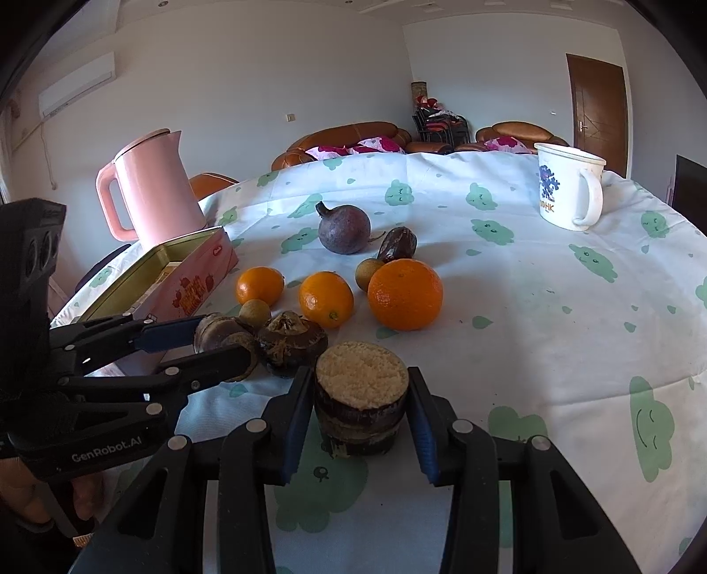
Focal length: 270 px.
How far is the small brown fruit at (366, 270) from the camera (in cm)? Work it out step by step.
Real size ≈ 2.4 cm
Edges: (358, 285), (374, 258)
Size in the image = sqrt((374 - 358)^2 + (285 - 258)^2) = 31 px
Depth = focal length * real size / size in the image = 270 * 2.4 / 31 = 20.9 cm
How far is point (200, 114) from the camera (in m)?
1.743
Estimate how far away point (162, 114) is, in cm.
148.0
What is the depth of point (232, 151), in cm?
214.9
